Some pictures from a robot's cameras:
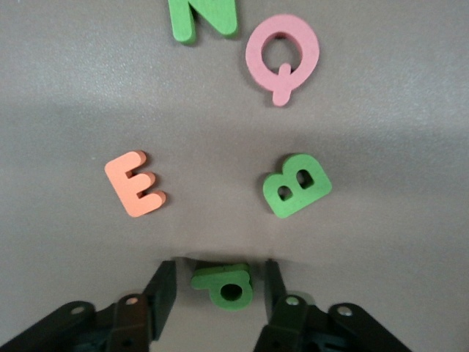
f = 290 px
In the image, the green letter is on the right.
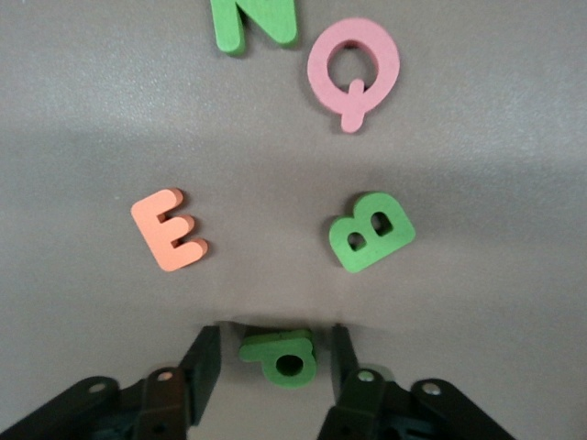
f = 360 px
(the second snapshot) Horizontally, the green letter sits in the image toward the right.
